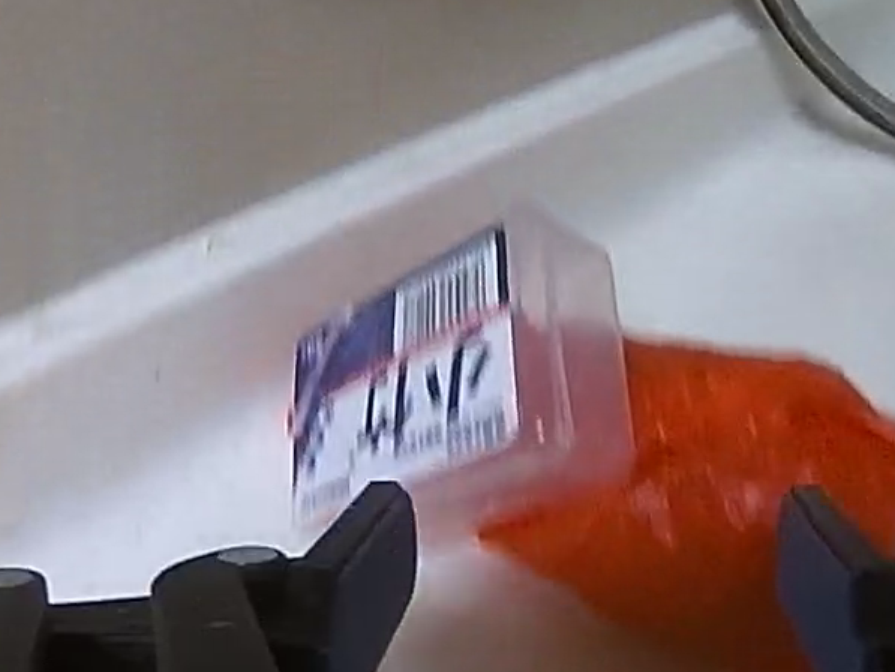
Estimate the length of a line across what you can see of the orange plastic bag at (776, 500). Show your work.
True size: about 7.0 cm
Edges: (668, 645), (859, 391)
Size in pixels = sqrt((859 - 668)^2 + (645 - 391)^2) = 318 px
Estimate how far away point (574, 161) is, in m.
0.361
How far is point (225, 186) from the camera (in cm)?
27.1
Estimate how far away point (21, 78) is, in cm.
21.4
